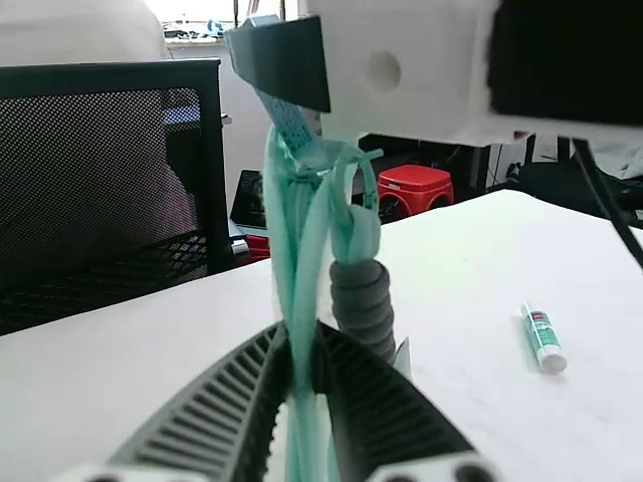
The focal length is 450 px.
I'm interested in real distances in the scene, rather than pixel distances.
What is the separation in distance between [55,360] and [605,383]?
0.440m

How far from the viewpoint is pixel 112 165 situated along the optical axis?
0.636 meters

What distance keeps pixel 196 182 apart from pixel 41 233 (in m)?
0.225

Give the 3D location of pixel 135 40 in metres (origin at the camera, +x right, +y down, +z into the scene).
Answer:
(-0.286, -0.303, 0.696)

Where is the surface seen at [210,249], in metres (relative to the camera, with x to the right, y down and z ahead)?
(-0.196, 0.018, 0.794)

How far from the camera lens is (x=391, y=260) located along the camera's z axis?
497 mm

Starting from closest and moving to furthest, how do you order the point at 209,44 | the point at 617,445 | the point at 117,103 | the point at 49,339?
1. the point at 617,445
2. the point at 49,339
3. the point at 117,103
4. the point at 209,44

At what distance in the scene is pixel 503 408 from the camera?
30.6 centimetres

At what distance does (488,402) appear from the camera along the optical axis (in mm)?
311

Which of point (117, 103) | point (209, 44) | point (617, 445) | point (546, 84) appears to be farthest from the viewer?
point (209, 44)

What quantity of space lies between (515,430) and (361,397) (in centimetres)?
23.7

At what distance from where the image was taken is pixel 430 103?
109mm

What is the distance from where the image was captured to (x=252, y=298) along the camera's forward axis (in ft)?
1.493

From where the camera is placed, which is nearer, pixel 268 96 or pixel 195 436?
pixel 195 436

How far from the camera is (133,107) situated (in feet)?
1.993

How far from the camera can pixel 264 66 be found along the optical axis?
0.139 m

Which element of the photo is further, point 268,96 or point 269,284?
point 269,284

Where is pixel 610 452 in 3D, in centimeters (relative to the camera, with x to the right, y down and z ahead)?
(17.1, 12.7, 26.9)

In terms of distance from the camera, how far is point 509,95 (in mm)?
93

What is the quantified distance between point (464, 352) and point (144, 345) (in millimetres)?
274

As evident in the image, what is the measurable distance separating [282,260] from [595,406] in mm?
277

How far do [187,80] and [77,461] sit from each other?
48.0cm

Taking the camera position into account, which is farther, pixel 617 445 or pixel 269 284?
pixel 269 284
